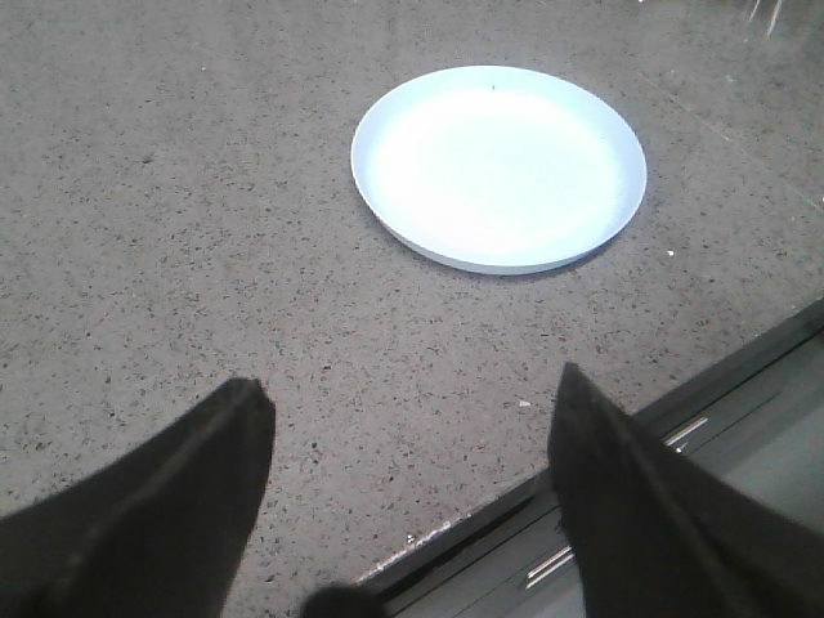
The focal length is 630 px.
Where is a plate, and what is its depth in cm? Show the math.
Location: (498, 170)
Endpoints: (353, 169), (645, 169)
Span in pixels = 645 - 353 = 292 px
Physical span ≈ 17.7 cm
Depth = focal length · physical span / span in pixels = 630 · 17.7 / 292 = 38.2 cm
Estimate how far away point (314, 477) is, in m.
0.286
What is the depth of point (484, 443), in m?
0.295
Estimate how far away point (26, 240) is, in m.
0.370
